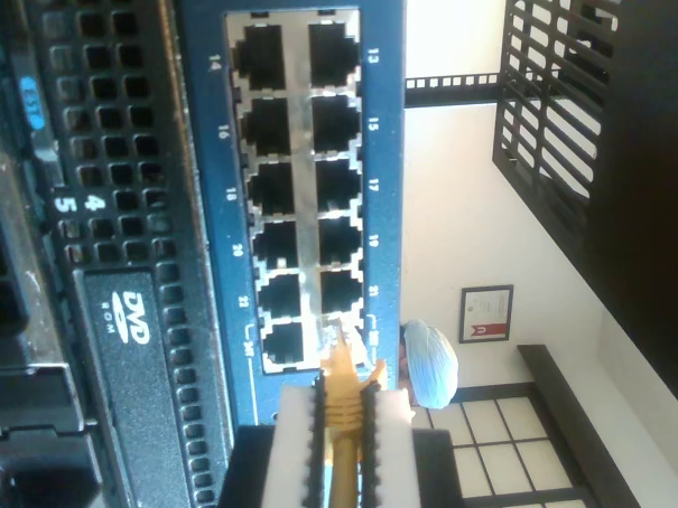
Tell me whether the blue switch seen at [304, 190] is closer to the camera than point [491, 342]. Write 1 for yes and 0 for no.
1
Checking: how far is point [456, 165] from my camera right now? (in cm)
345 cm
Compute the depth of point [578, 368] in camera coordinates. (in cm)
444 cm
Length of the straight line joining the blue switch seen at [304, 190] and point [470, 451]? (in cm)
422 cm
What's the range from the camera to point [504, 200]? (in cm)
365 cm
